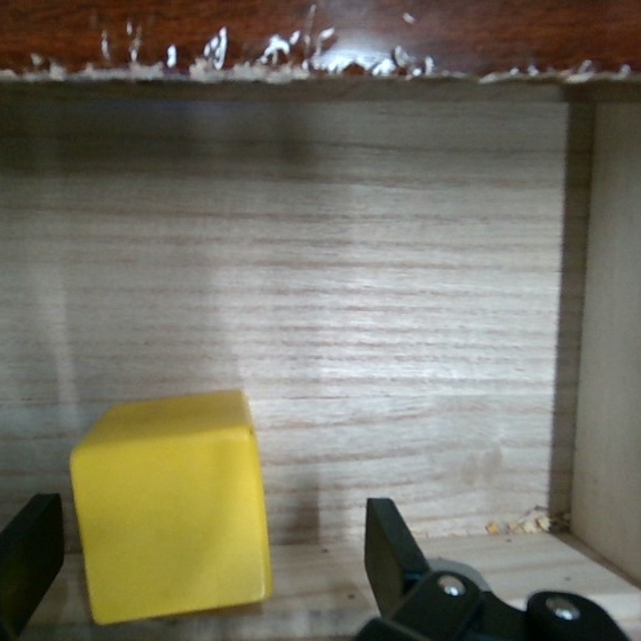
[request] The block at (167, 468), left of the hand or right of it? Return JSON.
[reply] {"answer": "left"}
[request] How far should the fingers shift up or down, in the wrist frame, to be in line with the block at (167, 468), in inches? Return JSON. Count up as positive.
[reply] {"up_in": 1.0}
